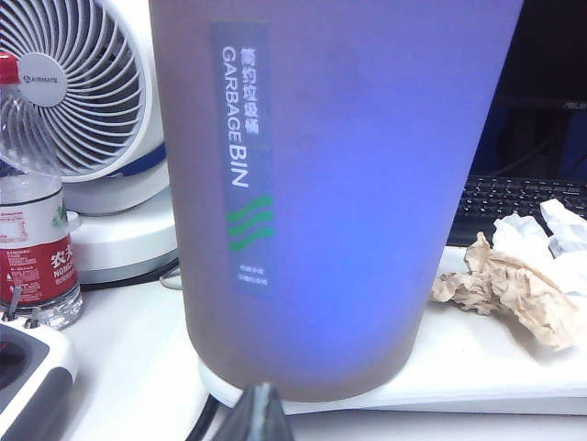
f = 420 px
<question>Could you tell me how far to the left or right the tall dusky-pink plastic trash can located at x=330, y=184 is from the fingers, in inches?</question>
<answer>right 0.8 in</answer>
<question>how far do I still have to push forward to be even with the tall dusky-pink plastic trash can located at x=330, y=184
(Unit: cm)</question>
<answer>about 9.9 cm</answer>
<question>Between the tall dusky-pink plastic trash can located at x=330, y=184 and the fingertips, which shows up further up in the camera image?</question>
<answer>the tall dusky-pink plastic trash can located at x=330, y=184</answer>
